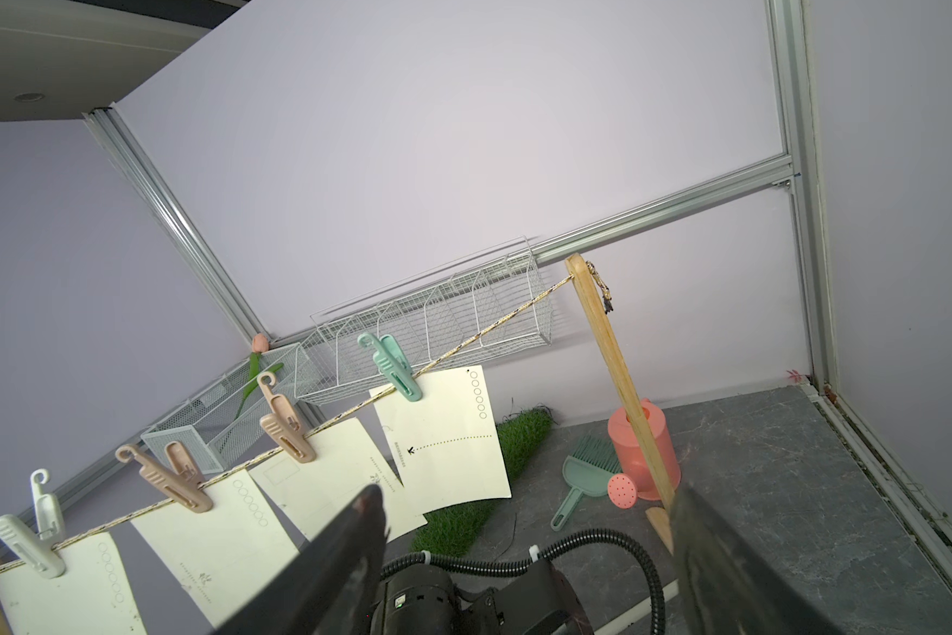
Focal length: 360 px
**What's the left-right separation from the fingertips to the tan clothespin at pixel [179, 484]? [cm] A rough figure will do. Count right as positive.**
-27

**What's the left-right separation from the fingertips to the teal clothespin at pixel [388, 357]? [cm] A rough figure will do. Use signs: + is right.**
-11

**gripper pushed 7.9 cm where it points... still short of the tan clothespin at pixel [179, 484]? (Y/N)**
Y

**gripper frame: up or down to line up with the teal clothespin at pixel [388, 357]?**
down

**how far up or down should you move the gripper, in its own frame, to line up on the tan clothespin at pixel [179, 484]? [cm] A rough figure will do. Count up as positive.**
-16

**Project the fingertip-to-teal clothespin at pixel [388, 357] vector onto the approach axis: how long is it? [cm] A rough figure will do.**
18

